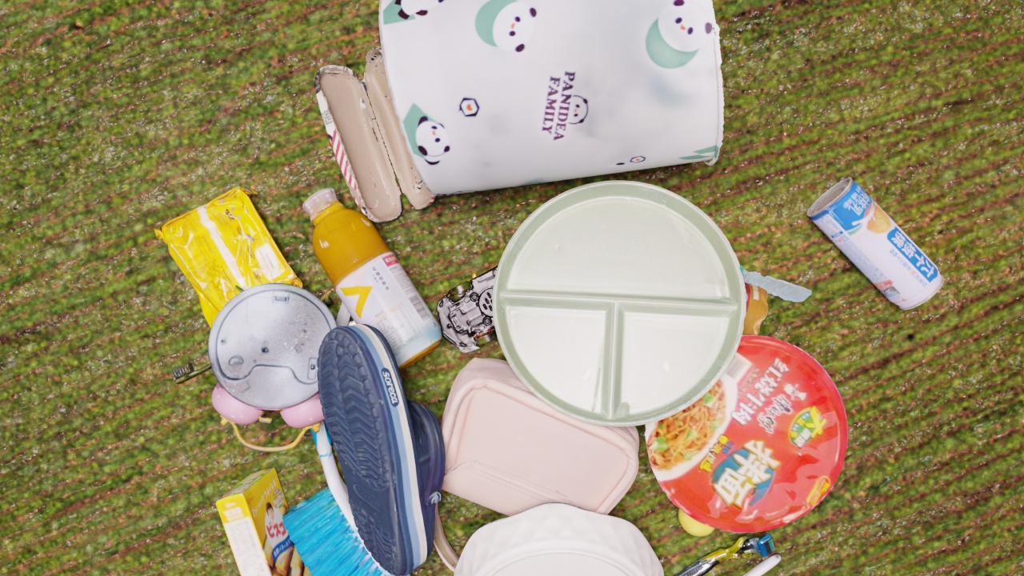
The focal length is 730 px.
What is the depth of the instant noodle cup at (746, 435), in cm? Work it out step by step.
Edge pixels: (682, 510), (830, 376)
Real size ≈ 19.9 cm
Apparent size = √((830 - 682)² + (510 - 376)²) = 200 px
Depth = focal length · real size / apparent size = 730 · 19.9 / 200 = 72.6 cm
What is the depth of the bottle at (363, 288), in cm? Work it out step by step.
Edge pixels: (309, 196), (413, 362)
Real size ≈ 19.2 cm
Apparent size = √((413 - 309)² + (362 - 196)²) = 196 px
Depth = focal length · real size / apparent size = 730 · 19.2 / 196 = 71.5 cm
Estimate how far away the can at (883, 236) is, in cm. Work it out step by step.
Edge pixels: (825, 192), (929, 299)
Real size ≈ 14.7 cm
Apparent size = √((929 - 825)² + (299 - 192)²) = 149 px
Depth = focal length · real size / apparent size = 730 · 14.7 / 149 = 72.0 cm
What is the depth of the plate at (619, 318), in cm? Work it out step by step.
Edge pixels: (493, 302), (745, 302)
Real size ≈ 23.4 cm
Apparent size = 745 - 493 = 252 px
Depth = focal length · real size / apparent size = 730 · 23.4 / 252 = 67.8 cm
